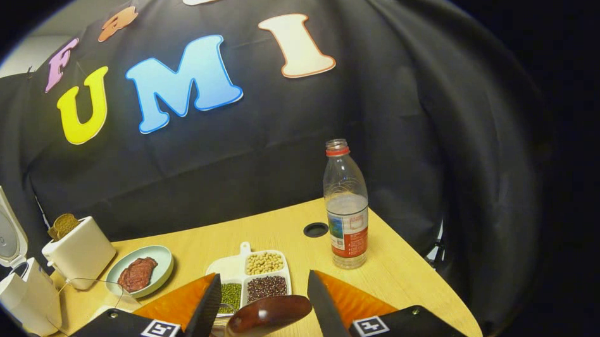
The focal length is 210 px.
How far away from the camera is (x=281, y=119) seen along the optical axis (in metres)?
0.559

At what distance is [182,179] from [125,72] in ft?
1.669

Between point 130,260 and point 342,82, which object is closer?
point 130,260

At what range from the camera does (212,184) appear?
1.828 feet

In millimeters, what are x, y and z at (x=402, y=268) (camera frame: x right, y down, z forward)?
(179, 173, 265)

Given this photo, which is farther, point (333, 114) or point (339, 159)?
point (333, 114)

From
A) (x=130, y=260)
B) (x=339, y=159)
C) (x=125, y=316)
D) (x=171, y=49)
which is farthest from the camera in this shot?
(x=171, y=49)

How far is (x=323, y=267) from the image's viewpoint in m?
0.310

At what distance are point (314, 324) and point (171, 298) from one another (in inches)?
8.50

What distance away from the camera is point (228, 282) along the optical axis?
0.956 ft

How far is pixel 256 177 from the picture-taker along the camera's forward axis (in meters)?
0.575

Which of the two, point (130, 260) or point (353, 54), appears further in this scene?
point (353, 54)

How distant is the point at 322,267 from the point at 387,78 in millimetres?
607

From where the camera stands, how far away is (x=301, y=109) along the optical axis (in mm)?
562

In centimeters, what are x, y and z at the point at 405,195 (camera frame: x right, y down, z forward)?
(33.3, 8.2, 57.1)

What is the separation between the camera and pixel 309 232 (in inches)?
16.80

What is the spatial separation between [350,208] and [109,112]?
2.561ft

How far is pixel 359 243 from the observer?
278 mm

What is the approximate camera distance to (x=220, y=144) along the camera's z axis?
21.34 inches

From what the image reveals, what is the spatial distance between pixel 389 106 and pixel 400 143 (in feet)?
0.416

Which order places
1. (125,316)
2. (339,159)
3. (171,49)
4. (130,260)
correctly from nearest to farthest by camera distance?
(125,316) → (339,159) → (130,260) → (171,49)

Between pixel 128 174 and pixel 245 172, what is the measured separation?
0.405 m

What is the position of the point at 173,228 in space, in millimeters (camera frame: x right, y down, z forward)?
(-416, 223, 556)
